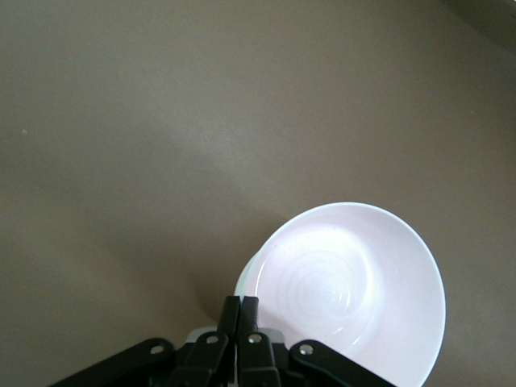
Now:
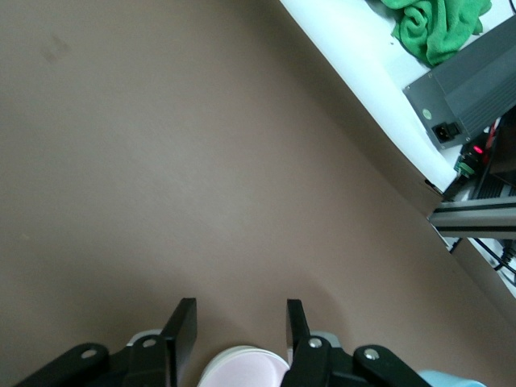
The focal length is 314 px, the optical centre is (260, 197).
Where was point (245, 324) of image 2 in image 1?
hidden
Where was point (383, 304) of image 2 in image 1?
[476, 180]
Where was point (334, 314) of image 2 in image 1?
[411, 196]
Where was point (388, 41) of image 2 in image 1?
out of view
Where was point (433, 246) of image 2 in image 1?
out of view
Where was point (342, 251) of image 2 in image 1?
[413, 117]
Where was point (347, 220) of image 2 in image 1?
[416, 76]
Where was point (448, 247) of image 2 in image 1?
out of view
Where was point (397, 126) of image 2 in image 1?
out of view
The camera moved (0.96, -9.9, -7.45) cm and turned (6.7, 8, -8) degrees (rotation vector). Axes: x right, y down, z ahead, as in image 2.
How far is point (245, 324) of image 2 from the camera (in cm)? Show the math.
Match in image 1: hidden, so can't triangulate
Estimated depth ≈ 38.3 cm
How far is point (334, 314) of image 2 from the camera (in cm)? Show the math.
Match in image 1: (411, 196)
Lens distortion: small
With the camera's turn undone = (411, 196) rotated by (-6.7, -8, 8) degrees = (358, 249)
Parallax in y = 249 - 314 = -65 px
Pixels from centre = 249 - 197 = 52 px
Depth = (focal length * move down - pixels from centre * move ahead) / parallax = (314 * (-9.9) - 52 * (-7.45)) / (-65) = (-3108.6 - (-387.4)) / (-65) = -2721.2 / (-65) = 41.9 cm
